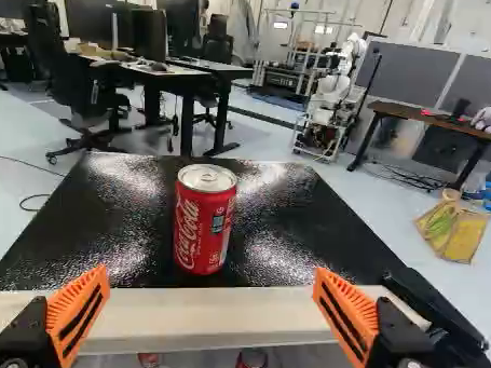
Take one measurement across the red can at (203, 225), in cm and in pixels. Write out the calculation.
Actual span ≈ 11.6 cm
Opposite edges: (201, 274), (207, 165)
Span in pixels = sqrt((207 - 201)^2 + (274 - 165)^2) = 109 px
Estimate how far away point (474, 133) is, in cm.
205.3
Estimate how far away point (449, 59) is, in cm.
241.5
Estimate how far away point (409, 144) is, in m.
2.79
